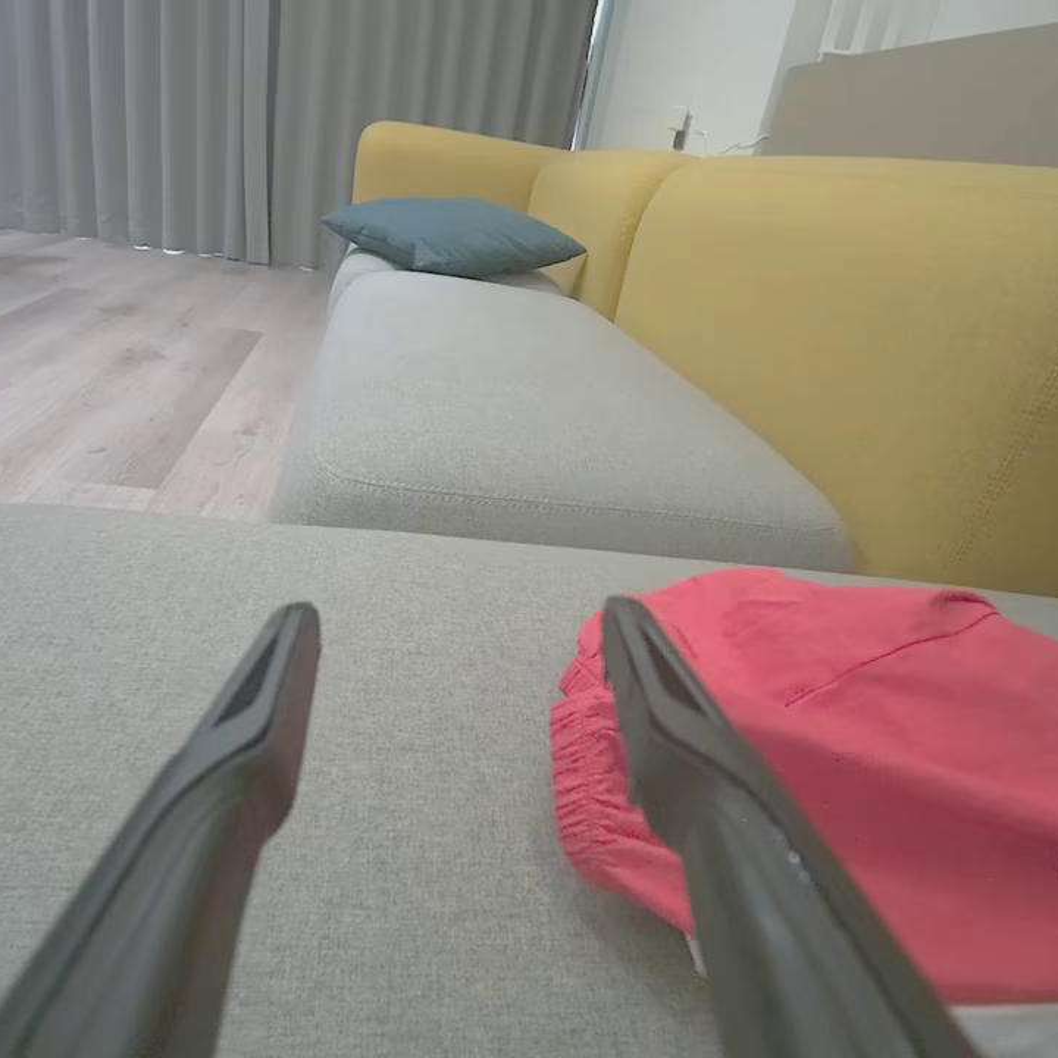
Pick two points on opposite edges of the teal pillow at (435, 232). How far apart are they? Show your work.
Actual size ≈ 64.9 cm
Edges: (325, 218), (582, 252)
Size in pixels = √((582 - 325)² + (252 - 218)²) = 259 px
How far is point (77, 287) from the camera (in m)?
2.50
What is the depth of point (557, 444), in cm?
69.3
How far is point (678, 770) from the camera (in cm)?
8.0
